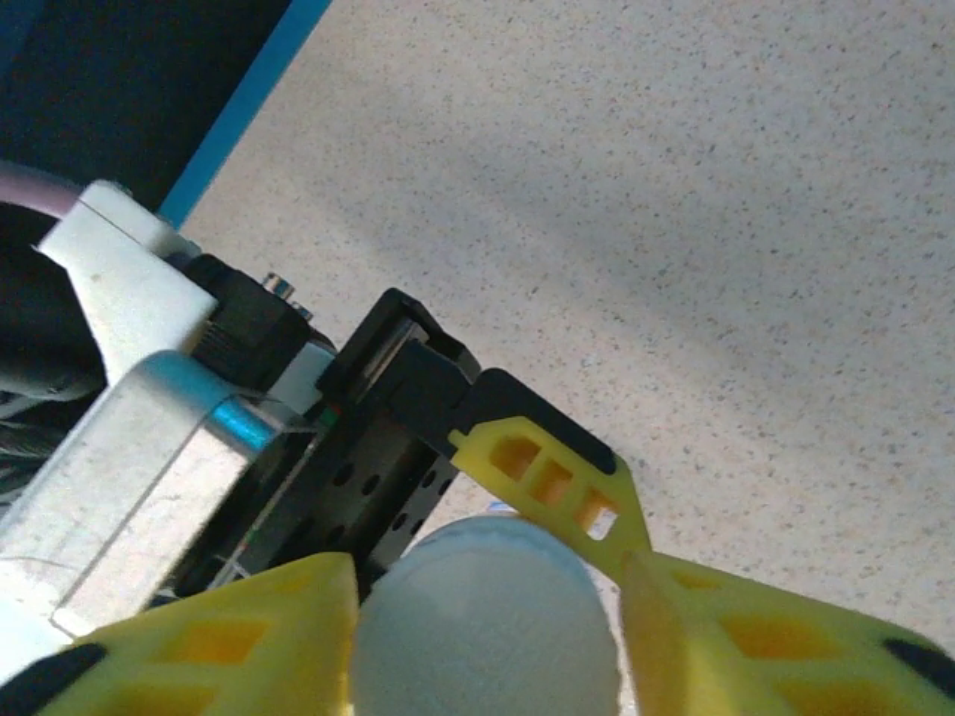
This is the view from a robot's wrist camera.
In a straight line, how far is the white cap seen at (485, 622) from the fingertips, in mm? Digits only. 9
